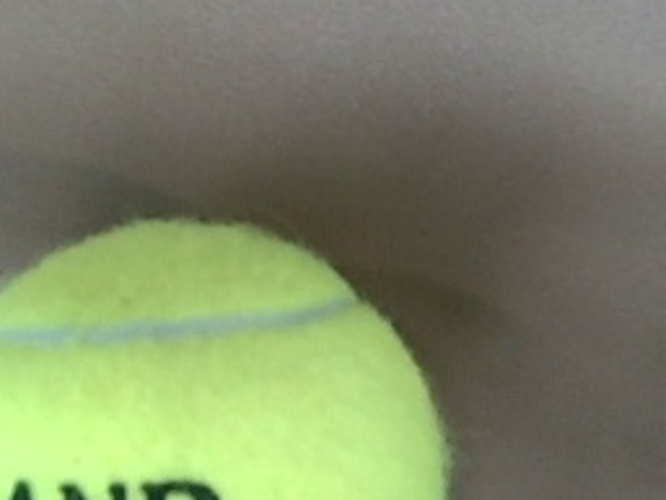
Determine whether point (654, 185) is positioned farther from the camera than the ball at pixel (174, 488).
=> Yes
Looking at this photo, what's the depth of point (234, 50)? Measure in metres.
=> 0.145 metres
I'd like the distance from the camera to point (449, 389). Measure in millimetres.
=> 155 millimetres
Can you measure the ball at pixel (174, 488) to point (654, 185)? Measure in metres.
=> 0.081 metres
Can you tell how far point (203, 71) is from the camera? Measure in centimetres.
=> 14.7 centimetres
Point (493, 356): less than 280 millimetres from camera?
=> Yes
